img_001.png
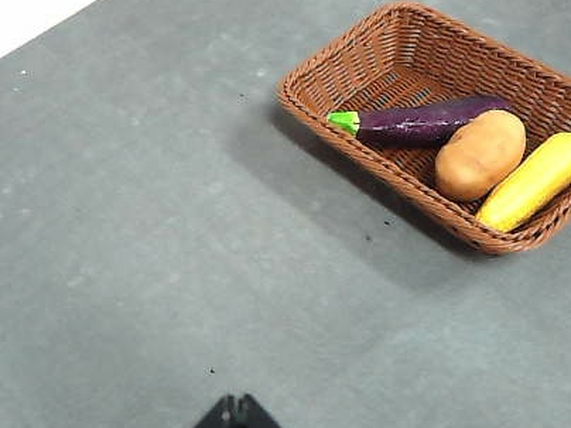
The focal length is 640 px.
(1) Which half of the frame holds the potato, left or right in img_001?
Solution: right
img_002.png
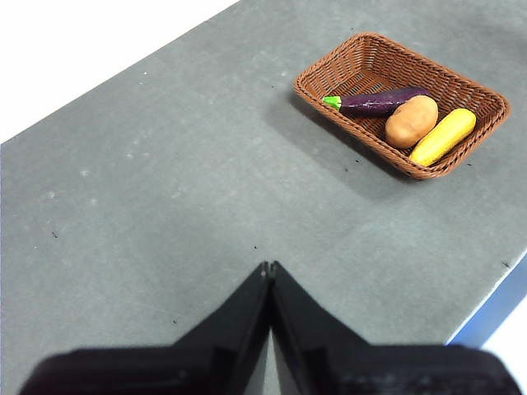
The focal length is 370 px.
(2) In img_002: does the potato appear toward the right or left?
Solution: right
